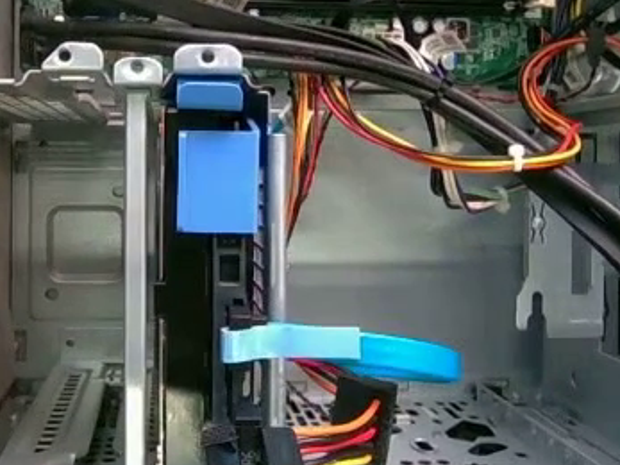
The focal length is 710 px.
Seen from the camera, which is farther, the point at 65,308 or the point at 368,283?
the point at 368,283

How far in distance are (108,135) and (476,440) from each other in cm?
20.7

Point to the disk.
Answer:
(217, 176)

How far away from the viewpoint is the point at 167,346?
185mm

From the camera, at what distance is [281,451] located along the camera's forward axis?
0.455 ft

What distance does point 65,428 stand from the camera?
0.798 ft

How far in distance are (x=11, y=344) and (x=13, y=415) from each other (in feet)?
0.101

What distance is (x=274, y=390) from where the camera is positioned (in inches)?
7.85

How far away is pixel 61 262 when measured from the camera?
1.057 feet

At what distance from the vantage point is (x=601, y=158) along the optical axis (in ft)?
1.030

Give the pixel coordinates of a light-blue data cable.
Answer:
(351, 351)

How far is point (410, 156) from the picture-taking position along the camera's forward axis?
262mm

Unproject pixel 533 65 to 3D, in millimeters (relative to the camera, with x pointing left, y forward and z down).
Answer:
(-96, 317, -73)

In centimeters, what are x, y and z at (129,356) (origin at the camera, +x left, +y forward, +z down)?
(4.7, 18.3, 3.2)

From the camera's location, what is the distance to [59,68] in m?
0.170

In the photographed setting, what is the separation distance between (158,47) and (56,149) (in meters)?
0.100

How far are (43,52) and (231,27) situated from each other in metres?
0.097

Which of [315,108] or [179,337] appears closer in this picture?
[179,337]
